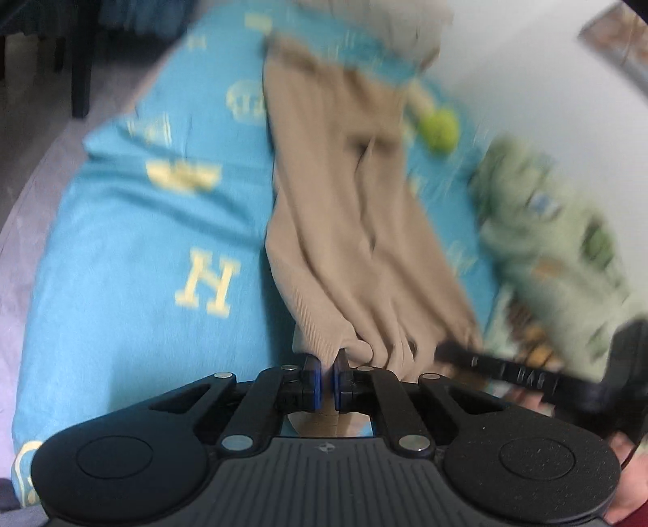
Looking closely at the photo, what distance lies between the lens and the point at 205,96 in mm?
292

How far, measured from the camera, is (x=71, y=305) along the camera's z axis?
0.150m

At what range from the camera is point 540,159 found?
477 mm

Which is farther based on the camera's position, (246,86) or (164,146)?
(246,86)

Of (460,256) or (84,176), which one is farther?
(460,256)

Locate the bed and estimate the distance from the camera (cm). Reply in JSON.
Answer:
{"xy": [121, 243], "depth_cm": 18.3}

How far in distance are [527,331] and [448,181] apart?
34.2cm

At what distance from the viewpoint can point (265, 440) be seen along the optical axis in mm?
63

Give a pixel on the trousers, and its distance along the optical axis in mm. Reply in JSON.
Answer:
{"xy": [344, 211], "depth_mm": 292}

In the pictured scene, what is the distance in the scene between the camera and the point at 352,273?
25.7 cm

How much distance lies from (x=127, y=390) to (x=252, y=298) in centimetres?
11.5

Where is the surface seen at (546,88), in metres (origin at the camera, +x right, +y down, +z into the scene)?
(0.864, -0.764, 0.764)

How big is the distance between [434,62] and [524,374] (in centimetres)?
142.4

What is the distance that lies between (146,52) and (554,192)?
1.399m

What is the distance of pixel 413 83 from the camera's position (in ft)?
2.617

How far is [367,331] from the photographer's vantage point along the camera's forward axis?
224 millimetres

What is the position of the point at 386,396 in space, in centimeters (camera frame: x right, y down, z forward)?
(1.8, 3.3, 8.4)

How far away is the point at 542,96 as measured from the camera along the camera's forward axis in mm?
792

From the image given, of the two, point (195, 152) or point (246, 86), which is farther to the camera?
point (246, 86)
